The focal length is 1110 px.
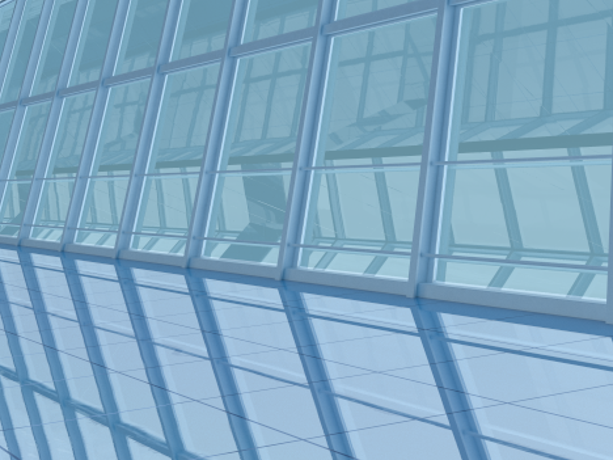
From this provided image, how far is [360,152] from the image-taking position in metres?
41.7

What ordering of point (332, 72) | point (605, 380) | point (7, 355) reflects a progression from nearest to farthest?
point (605, 380) → point (7, 355) → point (332, 72)

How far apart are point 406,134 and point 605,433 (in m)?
39.1

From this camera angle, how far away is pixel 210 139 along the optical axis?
12.7 m

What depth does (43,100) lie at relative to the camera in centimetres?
1873

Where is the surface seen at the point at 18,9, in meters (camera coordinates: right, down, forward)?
(-5.60, -3.98, 21.66)

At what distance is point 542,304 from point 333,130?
32.8 metres

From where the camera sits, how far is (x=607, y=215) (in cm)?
5073

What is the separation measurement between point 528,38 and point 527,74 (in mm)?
1528

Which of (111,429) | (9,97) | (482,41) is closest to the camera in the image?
(111,429)

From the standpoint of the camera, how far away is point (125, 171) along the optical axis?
3378cm

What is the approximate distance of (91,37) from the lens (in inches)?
1402

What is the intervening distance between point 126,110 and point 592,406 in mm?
30055

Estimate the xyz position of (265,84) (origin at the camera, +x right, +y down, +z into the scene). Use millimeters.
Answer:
(-1277, -4541, 38305)

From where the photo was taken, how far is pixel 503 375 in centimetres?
607

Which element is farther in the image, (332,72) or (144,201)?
(332,72)

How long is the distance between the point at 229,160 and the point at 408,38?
37.2 ft

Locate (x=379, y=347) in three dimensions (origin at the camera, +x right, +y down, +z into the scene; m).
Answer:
(0.39, 0.60, 7.01)

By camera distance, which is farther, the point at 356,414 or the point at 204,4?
the point at 204,4

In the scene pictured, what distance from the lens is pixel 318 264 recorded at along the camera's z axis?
40017 mm

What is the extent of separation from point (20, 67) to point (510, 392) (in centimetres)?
3329

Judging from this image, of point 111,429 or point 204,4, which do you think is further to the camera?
point 204,4

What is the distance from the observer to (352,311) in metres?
8.60
